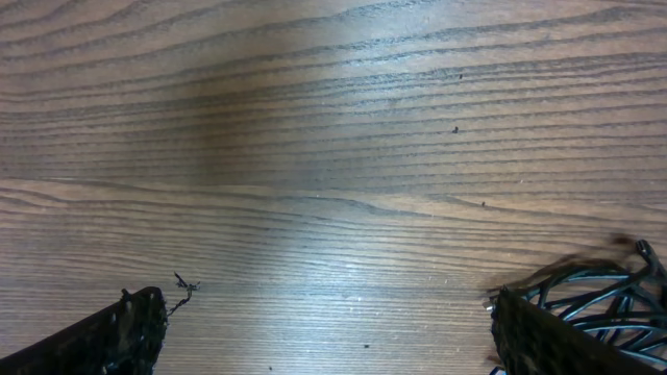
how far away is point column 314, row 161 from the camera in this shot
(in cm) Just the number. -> 21.1
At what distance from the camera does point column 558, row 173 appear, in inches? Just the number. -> 8.8
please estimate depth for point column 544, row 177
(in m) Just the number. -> 0.224
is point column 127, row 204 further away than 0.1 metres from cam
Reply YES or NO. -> YES.
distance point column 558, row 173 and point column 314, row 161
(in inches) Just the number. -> 6.4
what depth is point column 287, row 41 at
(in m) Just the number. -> 0.186
